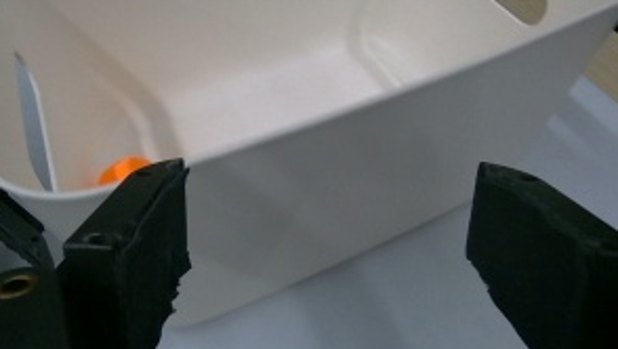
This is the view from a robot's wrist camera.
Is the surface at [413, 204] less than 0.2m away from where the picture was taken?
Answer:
no
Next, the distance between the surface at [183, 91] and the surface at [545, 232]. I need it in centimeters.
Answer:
29cm
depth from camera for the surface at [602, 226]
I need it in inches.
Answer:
3in
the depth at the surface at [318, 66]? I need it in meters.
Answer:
0.35m
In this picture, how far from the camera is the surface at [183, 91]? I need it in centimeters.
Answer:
32cm
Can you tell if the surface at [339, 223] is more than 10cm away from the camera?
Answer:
yes
